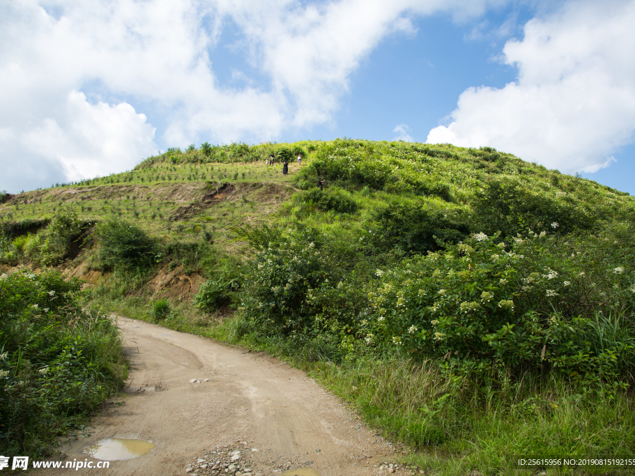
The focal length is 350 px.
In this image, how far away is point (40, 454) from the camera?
11.7ft

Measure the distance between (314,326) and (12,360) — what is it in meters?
5.54

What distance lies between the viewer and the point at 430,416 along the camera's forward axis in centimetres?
421

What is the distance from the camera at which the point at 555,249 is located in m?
8.81

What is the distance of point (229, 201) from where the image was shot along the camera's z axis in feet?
66.9

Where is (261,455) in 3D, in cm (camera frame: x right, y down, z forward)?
(-62, 240, 391)

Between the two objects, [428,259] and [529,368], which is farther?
[428,259]

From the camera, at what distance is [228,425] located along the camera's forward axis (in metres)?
4.62

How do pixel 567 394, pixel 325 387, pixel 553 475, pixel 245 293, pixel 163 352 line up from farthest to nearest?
pixel 245 293 > pixel 163 352 > pixel 325 387 > pixel 567 394 > pixel 553 475

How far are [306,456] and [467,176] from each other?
28.3 metres

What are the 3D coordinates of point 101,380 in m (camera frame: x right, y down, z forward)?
(-3.33, 2.20, 5.46)

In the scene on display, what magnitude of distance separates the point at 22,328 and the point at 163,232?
41.4 ft

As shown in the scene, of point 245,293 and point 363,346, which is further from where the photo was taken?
point 245,293

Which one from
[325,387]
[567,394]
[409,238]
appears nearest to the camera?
[567,394]

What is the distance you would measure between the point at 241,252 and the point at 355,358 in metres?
8.61

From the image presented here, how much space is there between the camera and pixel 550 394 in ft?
13.8

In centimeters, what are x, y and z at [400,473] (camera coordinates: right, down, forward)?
(84, 239, 358)

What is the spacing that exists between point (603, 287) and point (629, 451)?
2998 mm

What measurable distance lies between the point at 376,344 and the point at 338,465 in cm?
302

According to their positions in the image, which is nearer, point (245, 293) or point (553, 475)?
point (553, 475)

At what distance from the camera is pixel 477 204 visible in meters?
15.6

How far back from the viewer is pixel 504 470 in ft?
10.7

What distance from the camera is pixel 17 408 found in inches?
144
